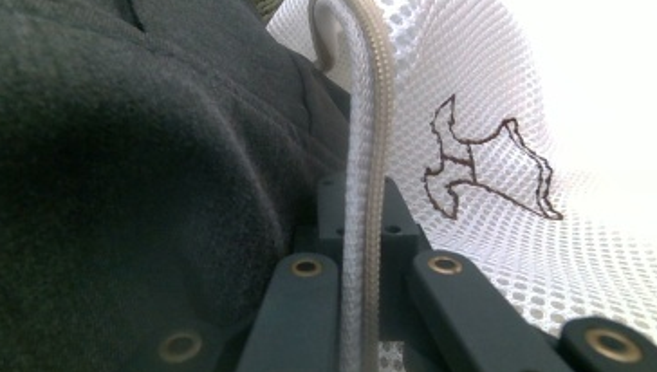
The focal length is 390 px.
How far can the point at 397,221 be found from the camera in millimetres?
81

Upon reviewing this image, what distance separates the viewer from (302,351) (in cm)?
5.1

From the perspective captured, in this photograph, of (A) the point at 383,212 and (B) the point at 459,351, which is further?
(A) the point at 383,212

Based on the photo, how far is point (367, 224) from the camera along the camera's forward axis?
76 millimetres

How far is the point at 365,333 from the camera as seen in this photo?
0.076 metres

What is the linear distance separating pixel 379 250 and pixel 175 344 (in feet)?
0.129

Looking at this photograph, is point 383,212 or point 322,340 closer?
point 322,340

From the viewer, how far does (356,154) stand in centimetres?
7.7

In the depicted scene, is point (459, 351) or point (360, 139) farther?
point (360, 139)

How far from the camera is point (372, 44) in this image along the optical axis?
7.6cm

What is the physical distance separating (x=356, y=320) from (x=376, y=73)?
47 millimetres

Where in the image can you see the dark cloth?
[100,145]

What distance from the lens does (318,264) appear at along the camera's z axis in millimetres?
71

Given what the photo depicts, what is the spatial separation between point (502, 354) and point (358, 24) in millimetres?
62

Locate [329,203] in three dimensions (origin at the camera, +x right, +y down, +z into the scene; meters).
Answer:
(0.000, 0.004, 0.090)

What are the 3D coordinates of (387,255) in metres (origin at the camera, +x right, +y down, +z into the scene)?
(0.011, 0.013, 0.077)

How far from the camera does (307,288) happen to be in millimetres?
64
